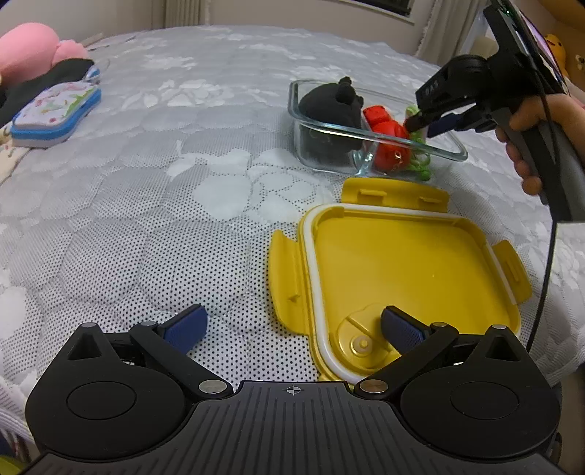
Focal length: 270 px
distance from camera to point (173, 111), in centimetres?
29.8
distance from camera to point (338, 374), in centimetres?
13.0
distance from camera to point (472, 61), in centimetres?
14.6
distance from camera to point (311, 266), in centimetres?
16.9
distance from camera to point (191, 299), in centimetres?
15.2
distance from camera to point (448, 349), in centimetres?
7.8
